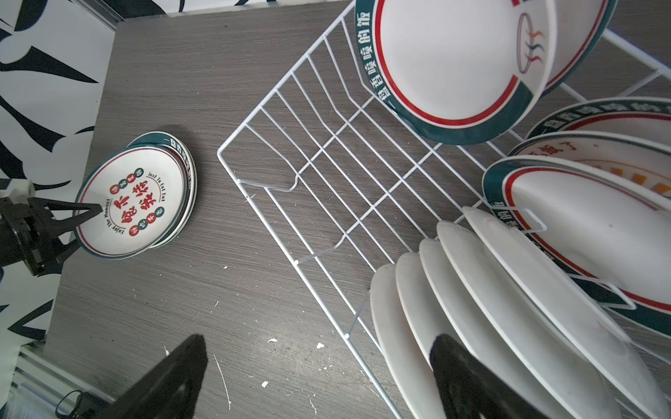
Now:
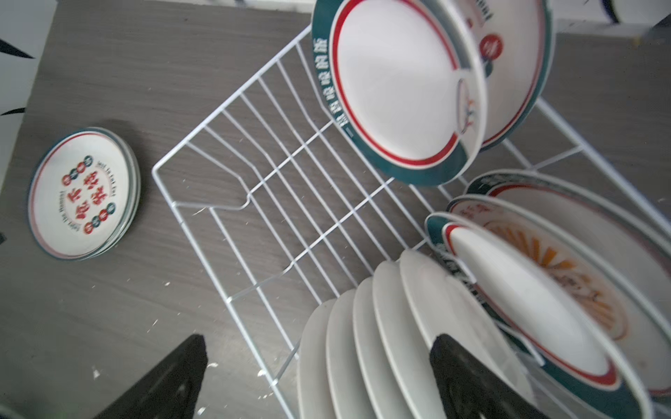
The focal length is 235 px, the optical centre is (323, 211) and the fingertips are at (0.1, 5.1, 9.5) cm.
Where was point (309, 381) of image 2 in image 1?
[387, 334]
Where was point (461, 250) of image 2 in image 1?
[524, 201]
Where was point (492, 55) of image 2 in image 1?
out of view
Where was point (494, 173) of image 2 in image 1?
[564, 111]
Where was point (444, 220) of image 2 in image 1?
[511, 165]
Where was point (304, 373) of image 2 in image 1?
[381, 327]
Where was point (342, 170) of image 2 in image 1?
[387, 143]
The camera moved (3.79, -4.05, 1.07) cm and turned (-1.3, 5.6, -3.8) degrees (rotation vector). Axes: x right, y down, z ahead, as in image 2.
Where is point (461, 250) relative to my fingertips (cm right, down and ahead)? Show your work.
Same point in image 1: (524, 201)
Lens distortion: small
Without the rotation = (524, 201) rotated by (1.3, -5.6, 3.8) degrees = (488, 208)
Parallax in y = 208 - 250 = -42 px
Pixels from centre = 208 - 211 = -3 px
Depth = (focal length * move down - pixels from centre * move ahead) / parallax = (235 * (-4.05) - (-3) * 1.07) / (-42) = (-951.75 - (-3.21)) / (-42) = -948.54 / (-42) = 22.6 cm
Right of the camera: about 13.3 cm
Down from the camera: about 3.5 cm
From the fingertips = (right, down, depth) - fingertips = (13.3, 3.5, 22.6) - (0.1, 5.1, 9.5) = (13.2, -1.6, 13.1) cm
Between the fingers? no
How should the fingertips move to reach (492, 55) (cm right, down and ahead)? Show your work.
Same point in image 1: out of view, so can't triangulate
Depth by eye: about 18.8 cm
Right of the camera: about 13.6 cm
Down from the camera: about -11.7 cm
From the fingertips = (right, down, depth) - fingertips = (13.6, -11.7, 18.8) - (0.1, 5.1, 9.5) = (13.5, -16.8, 9.3) cm
Between the fingers? no
